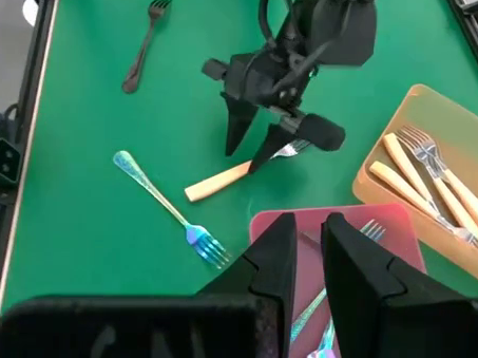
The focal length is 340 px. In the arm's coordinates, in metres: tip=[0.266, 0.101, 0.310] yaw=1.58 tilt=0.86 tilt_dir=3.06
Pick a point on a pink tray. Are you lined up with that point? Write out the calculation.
Pink tray: at (390, 215)
Spot straight below the gripper: (258, 319)
Offset right in the image ≈ 0.154 m
Offset up in the image ≈ 0.112 m
Image right, in the arm's axes = (cos(yaw), sin(yaw)) = (cos(1.58), sin(1.58)) = (-0.009, 1.000)
Image up, in the arm's axes = (-sin(yaw), cos(yaw)) = (-1.000, -0.009)
Move = offset right × image right + offset up × image up = 0.154 × (-0.009, 1.000) + 0.112 × (-1.000, -0.009) = (-0.113, 0.153) m
Target = tip + move = (0.266, 0.101) + (-0.113, 0.153) = (0.153, 0.254) m
Distance to move = √((-0.113)² + 0.153²) = 0.190 m
Lined up (within 0.02 m)? 0.190 ≥ 0.02, so no
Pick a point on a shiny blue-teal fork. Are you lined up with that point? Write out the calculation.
Shiny blue-teal fork: at (207, 246)
Spot straight below the gripper: (258, 319)
Offset right in the image ≈ -0.064 m
Offset up in the image ≈ 0.080 m
Image right, in the arm's axes = (cos(yaw), sin(yaw)) = (cos(1.58), sin(1.58)) = (-0.009, 1.000)
Image up, in the arm's axes = (-sin(yaw), cos(yaw)) = (-1.000, -0.009)
Move = offset right × image right + offset up × image up = -0.064 × (-0.009, 1.000) + 0.080 × (-1.000, -0.009) = (-0.079, -0.065) m
Target = tip + move = (0.266, 0.101) + (-0.079, -0.065) = (0.187, 0.036) m
Distance to move = √((-0.079)² + (-0.065)²) = 0.102 m
Lined up (within 0.02 m)? 0.102 ≥ 0.02, so no
